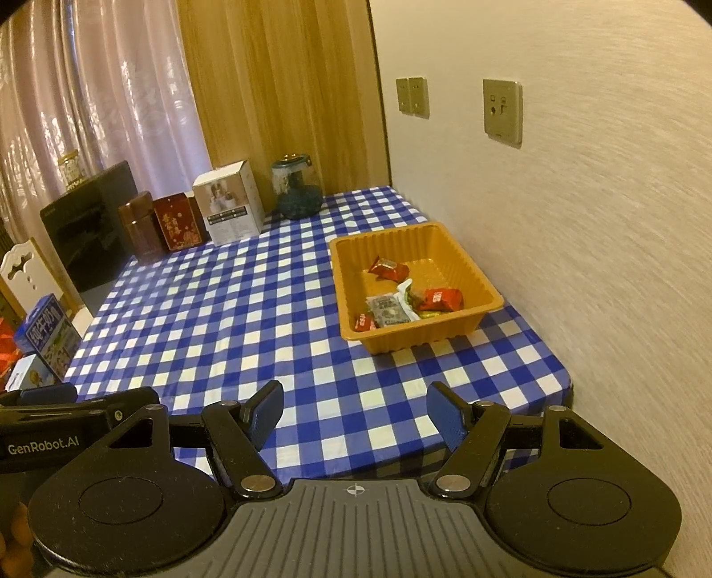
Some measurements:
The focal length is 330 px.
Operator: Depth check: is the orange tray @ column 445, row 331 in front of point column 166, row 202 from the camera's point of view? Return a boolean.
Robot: True
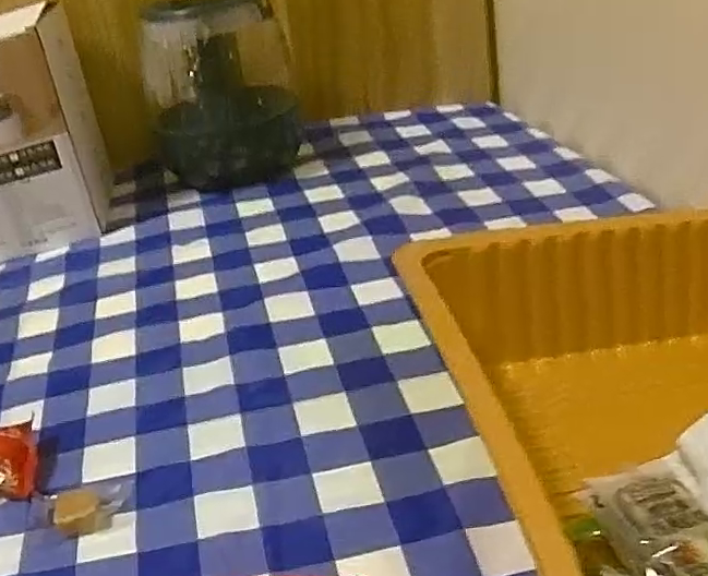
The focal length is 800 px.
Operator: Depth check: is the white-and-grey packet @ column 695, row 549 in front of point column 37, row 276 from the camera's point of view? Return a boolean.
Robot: True
